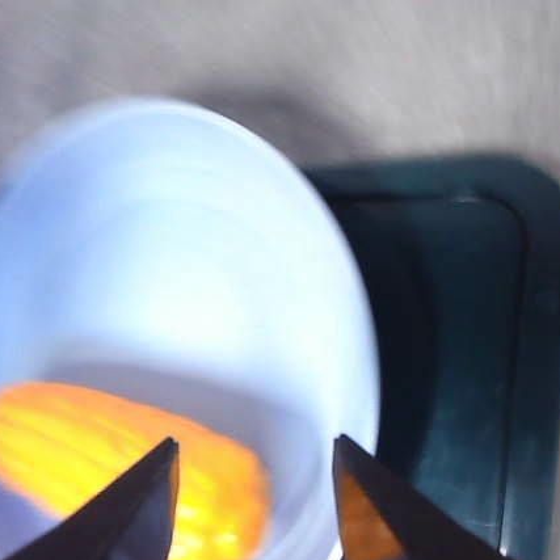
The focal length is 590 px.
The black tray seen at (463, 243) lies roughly 91 mm from the fingertips.
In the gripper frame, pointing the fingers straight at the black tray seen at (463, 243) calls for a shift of 59 mm right and 29 mm up.
